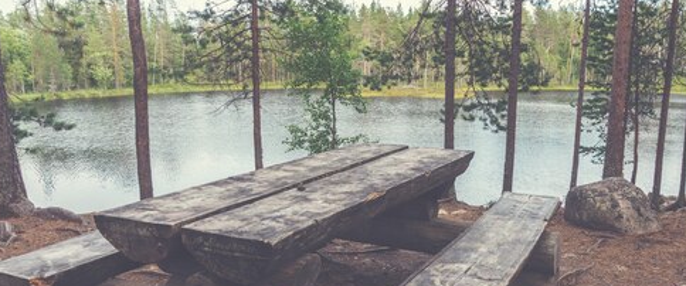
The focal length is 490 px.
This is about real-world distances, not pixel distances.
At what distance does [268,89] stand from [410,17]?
2146cm

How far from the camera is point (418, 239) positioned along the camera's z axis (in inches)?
202

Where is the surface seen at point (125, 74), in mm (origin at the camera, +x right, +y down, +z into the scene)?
(-31993, -10125, 75299)

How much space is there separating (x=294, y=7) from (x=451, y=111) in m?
6.40

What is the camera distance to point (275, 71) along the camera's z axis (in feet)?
225

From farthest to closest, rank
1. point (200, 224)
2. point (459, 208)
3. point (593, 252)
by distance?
1. point (459, 208)
2. point (593, 252)
3. point (200, 224)

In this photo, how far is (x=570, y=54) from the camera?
252 ft

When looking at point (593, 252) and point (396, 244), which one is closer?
point (396, 244)

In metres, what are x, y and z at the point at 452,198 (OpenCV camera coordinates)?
(2.57, 1.31, 11.34)

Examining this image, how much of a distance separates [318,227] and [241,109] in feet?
149

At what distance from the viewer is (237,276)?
2689 millimetres

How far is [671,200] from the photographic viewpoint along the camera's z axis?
54.8 ft

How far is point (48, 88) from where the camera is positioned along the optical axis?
68454mm

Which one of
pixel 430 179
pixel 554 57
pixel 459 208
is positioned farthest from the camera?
pixel 554 57

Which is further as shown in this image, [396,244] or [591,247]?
[591,247]

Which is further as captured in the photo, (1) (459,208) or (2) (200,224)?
(1) (459,208)

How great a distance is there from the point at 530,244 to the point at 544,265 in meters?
0.72

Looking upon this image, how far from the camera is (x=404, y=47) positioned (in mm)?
11668

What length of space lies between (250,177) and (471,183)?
19962mm

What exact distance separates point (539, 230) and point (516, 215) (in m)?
0.43

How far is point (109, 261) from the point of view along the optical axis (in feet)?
11.6

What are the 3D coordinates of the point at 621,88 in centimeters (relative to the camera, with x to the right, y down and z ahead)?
(512, -100, 876)

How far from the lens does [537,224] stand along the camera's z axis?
4292 mm
